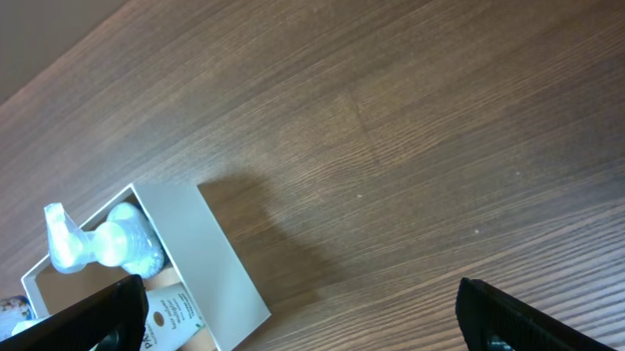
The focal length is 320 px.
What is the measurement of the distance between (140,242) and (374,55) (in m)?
0.305

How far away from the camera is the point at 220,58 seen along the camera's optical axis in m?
0.411

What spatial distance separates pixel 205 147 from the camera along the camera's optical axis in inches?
16.13

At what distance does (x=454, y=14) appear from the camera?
334mm

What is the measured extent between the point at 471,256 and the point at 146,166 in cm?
41.0

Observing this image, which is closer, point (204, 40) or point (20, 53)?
point (204, 40)

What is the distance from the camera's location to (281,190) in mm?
377

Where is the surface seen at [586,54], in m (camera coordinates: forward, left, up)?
(0.299, -0.255, 0.113)

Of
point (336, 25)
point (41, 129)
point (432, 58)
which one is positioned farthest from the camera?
point (41, 129)

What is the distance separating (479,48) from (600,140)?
138 mm

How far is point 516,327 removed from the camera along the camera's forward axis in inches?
2.78

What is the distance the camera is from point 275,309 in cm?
37.1

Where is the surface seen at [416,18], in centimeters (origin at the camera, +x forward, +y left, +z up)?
(34.5, -11.1, 16.9)

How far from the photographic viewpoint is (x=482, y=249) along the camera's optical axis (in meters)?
0.315

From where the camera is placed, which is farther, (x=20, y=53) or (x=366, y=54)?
(x=20, y=53)

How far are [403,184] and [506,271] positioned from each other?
0.126 metres

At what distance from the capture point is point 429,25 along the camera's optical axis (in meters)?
0.341

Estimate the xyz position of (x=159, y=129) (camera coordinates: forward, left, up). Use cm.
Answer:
(43.2, 20.5, 6.2)

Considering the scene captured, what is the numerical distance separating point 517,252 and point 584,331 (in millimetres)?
83

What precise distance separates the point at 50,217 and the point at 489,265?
38.8 centimetres

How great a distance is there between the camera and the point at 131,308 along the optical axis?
0.280 ft

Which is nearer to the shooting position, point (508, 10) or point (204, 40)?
point (508, 10)

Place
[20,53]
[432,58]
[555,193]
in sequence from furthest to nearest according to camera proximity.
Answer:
1. [20,53]
2. [432,58]
3. [555,193]
